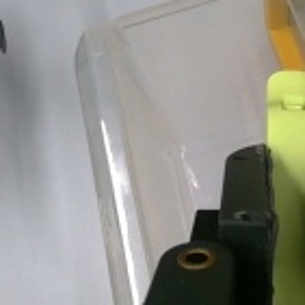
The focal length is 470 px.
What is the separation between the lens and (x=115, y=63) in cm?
13.9

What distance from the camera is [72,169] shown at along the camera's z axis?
35.8 centimetres

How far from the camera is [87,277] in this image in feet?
1.049

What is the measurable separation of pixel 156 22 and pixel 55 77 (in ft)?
0.867

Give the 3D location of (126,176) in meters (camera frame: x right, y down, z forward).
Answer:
(-0.006, 0.006, 0.122)

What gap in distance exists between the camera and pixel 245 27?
15.6 cm

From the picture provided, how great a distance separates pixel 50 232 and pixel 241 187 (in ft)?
0.907

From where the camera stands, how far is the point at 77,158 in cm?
36.1

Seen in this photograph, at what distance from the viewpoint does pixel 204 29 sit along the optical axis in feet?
0.504

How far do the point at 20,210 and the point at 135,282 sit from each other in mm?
267

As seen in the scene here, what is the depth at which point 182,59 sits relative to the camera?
16.6 centimetres

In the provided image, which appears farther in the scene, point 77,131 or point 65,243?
point 77,131

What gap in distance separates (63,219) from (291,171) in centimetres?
27.0

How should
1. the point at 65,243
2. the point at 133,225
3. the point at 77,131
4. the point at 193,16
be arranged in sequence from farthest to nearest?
the point at 77,131 → the point at 65,243 → the point at 193,16 → the point at 133,225

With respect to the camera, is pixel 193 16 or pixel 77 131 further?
pixel 77 131

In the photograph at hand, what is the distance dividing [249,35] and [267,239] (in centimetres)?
10.8

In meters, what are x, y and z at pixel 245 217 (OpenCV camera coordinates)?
(0.015, 0.010, 0.073)

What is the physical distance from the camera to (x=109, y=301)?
309 mm

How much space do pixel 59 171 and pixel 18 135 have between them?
0.158 ft

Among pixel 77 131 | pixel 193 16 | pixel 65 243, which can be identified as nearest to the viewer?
pixel 193 16

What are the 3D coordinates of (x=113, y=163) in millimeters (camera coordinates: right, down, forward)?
(-9, 3, 125)

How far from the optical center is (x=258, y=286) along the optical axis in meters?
0.071
